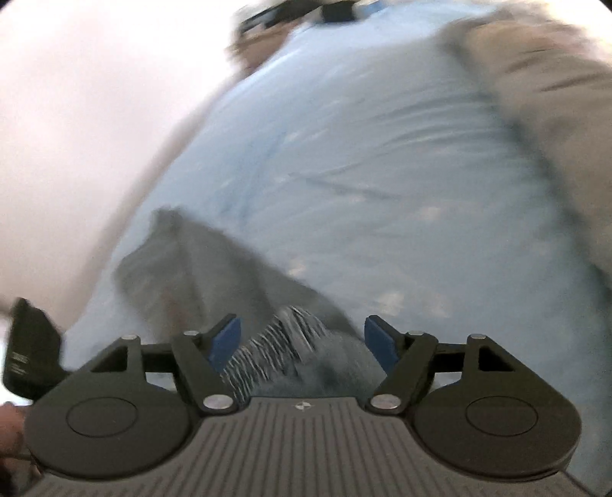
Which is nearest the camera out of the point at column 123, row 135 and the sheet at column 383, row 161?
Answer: The sheet at column 383, row 161, by the look of it.
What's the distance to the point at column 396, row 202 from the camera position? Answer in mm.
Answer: About 362 mm.
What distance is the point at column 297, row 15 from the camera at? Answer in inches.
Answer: That's 37.1 in.
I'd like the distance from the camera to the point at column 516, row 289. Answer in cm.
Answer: It's about 24.7 cm away.
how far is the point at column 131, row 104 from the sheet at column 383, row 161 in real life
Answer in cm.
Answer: ~104.4 cm
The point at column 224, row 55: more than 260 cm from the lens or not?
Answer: Nope
